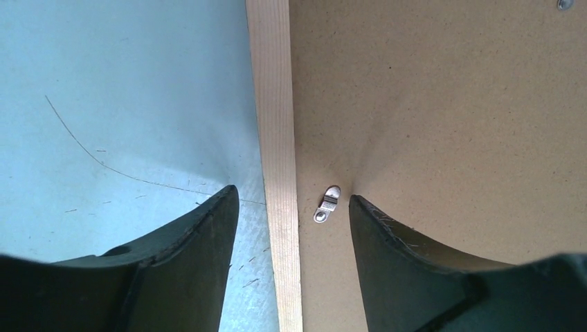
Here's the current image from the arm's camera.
The sideways correction needed to align the end effector with the small metal clip is 2.0 cm right.
The approach depth from the fingertips to the small metal clip is about 0.5 cm.
